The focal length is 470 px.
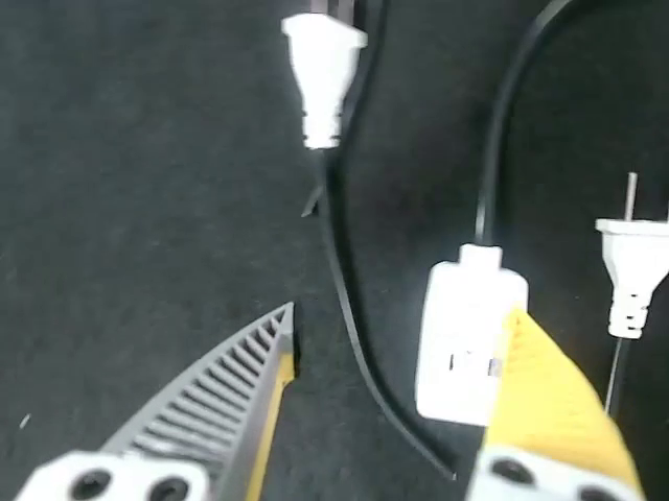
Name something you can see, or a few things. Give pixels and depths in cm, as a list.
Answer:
- white outlet socket (465,346): 14.4 cm

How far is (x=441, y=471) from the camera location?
17.1 centimetres

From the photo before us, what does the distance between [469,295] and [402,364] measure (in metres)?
0.04

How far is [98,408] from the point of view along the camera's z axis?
190mm

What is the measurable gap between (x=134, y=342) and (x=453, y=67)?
0.504ft

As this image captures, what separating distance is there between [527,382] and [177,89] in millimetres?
147

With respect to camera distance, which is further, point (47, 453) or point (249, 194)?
point (47, 453)

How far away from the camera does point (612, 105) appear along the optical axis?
154mm

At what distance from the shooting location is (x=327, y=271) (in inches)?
6.75

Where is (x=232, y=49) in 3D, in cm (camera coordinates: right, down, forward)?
(-3.2, -6.9, 16.8)

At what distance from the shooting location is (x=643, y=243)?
0.15 meters

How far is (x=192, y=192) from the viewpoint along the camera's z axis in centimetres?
17.5

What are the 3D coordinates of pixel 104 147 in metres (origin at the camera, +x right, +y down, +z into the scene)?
(-0.082, -0.036, 0.178)

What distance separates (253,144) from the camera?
0.559 ft

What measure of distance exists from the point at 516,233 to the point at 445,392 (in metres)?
0.06

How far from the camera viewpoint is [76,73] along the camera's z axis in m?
0.18

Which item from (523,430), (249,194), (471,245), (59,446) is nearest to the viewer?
(523,430)
